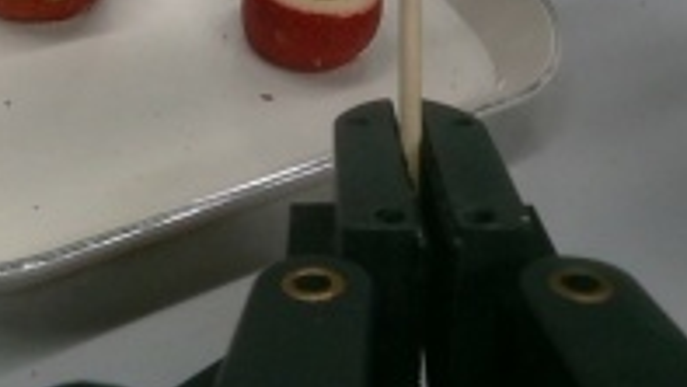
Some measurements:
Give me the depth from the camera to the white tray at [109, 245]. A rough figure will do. 0.11 m
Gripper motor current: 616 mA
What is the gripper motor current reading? It reads 616 mA.
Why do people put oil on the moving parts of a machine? Oil reduces friction, so the parts move smoothly and wear out more slowly.
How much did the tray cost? I can't tell the price of the tray from a photo.
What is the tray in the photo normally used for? It is normally used for holding or carrying food or other small items.
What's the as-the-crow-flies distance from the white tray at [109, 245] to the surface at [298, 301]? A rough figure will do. 0.05 m
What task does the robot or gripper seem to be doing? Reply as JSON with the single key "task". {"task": "holding a thin wooden-looking stick, perhaps to poke a red item with it"}
